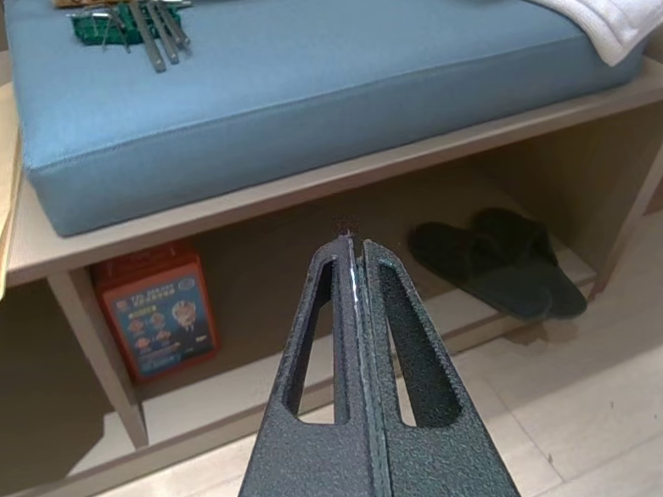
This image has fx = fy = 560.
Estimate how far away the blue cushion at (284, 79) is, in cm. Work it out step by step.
Physical size ≈ 60.3 cm
Opposite edges: (20, 119), (583, 34)
Size in pixels = √((583 − 20)² + (119 − 34)²) = 569 px
Distance from the camera = focal length × physical size / size in pixels = 560 × 60.3 / 569 = 59.3 cm
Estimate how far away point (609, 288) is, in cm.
102.5
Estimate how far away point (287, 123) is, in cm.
53.9
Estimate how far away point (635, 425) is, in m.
0.836
